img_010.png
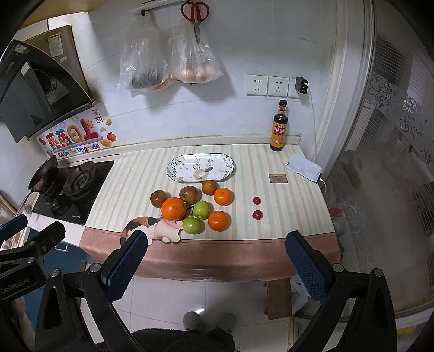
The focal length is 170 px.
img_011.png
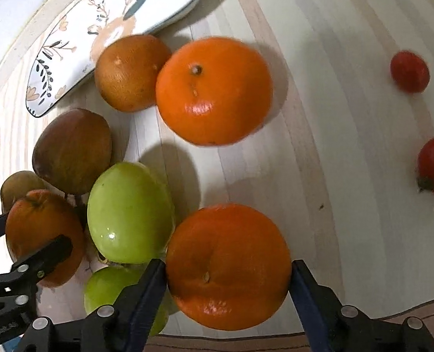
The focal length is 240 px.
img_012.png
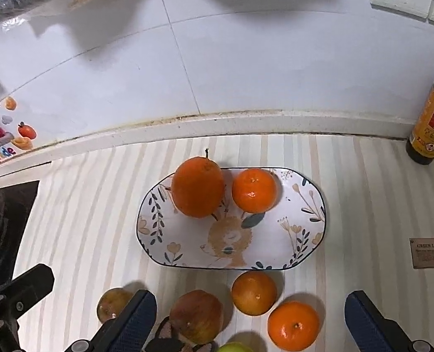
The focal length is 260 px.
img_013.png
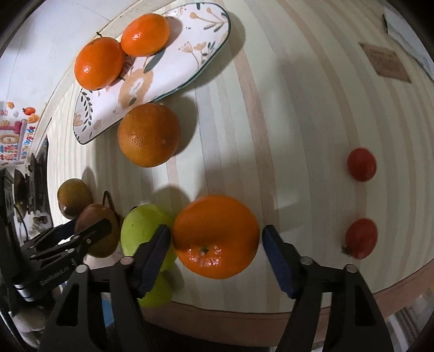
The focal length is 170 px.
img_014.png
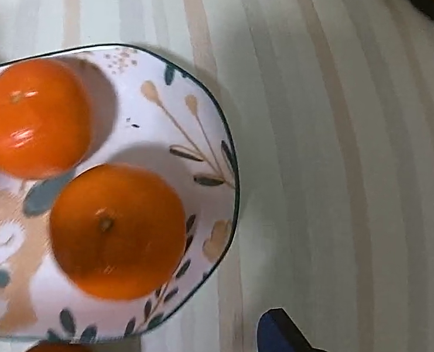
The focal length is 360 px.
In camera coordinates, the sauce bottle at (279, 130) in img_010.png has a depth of 0.663 metres.
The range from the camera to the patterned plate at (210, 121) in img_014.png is 0.184 metres.
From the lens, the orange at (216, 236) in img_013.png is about 0.097 metres away.
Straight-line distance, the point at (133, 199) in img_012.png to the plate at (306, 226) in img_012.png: 0.296 metres.
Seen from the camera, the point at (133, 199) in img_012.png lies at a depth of 0.446 metres.
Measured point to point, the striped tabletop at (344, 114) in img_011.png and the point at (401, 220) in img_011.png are 0.069 metres apart.
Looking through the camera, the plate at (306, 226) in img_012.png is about 0.338 metres away.
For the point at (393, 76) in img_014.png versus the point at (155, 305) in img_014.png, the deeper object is the point at (393, 76) in img_014.png.
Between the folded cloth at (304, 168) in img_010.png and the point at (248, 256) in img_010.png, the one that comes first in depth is the point at (248, 256) in img_010.png.
